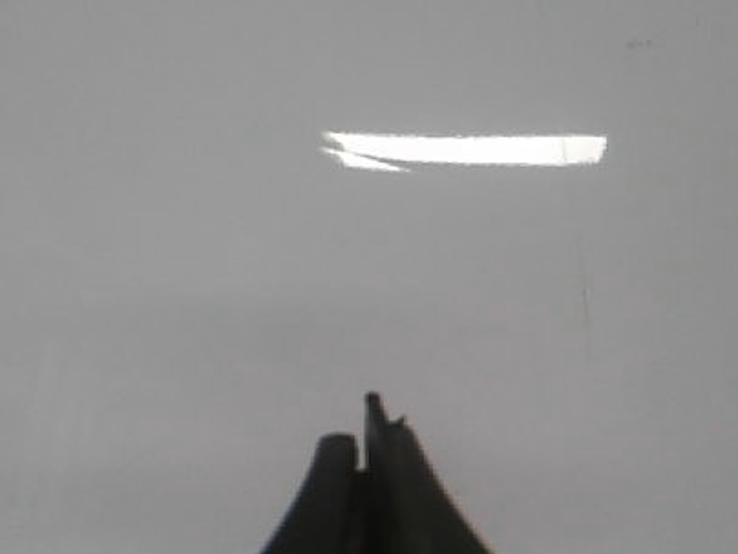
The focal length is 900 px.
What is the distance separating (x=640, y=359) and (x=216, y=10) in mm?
205

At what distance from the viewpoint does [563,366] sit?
0.34m

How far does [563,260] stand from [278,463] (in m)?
0.13

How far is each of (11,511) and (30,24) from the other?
0.19 m

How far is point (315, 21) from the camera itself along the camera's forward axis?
0.33 m

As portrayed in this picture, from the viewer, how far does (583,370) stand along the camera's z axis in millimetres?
338

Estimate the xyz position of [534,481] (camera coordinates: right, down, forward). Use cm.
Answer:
(6.2, 7.6, 34.1)

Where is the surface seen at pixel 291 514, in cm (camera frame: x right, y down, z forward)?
(-0.8, 2.4, 9.2)

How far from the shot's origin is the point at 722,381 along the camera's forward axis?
336 mm

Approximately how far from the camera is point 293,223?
13.37 inches

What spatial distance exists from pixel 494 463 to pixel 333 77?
6.17 inches

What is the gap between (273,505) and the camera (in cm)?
34.7

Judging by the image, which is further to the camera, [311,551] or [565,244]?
[565,244]

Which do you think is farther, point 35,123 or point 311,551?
point 35,123

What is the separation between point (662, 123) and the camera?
331 millimetres

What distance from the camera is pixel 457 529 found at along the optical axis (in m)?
0.09

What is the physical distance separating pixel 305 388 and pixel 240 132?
0.10 meters

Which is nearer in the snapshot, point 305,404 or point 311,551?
point 311,551

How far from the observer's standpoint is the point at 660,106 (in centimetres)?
33.1

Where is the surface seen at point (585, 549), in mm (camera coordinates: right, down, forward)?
(81, 101, 342)

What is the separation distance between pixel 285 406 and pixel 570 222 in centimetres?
12.8
